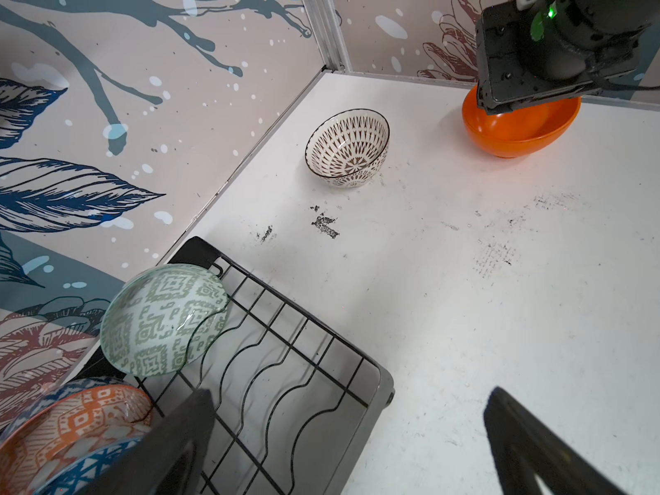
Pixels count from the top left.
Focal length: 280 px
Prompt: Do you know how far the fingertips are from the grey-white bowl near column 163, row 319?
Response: The gap is 33 cm.

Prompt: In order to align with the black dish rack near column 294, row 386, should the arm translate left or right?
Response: That's left.

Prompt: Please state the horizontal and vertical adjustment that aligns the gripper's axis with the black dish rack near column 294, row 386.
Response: It's 5 cm left and 16 cm down in the gripper's frame.

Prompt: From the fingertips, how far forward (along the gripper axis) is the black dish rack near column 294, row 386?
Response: 13 cm or so.

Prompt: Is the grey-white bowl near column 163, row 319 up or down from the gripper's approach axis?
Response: Shift down.

